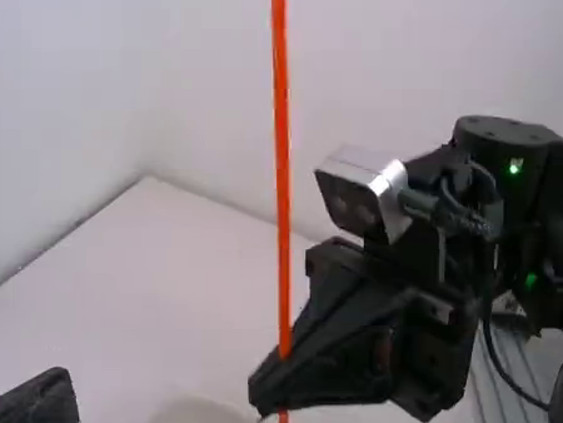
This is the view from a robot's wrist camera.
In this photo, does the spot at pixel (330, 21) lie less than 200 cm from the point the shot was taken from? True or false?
true
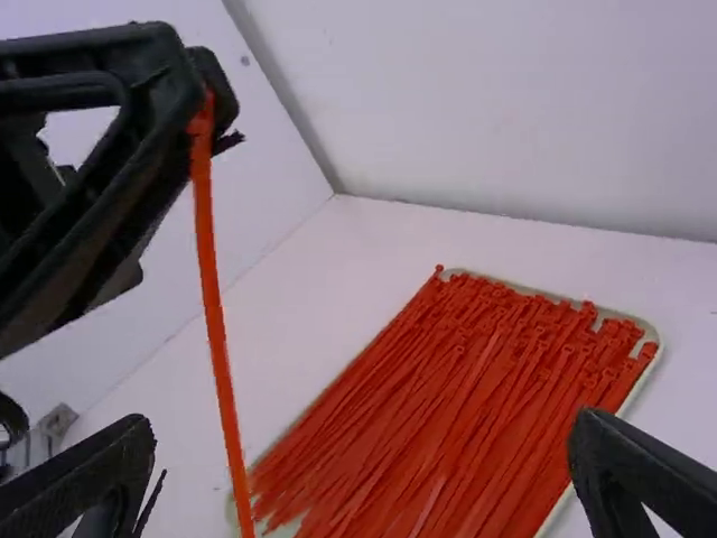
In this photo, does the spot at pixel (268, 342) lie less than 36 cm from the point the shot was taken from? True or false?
false
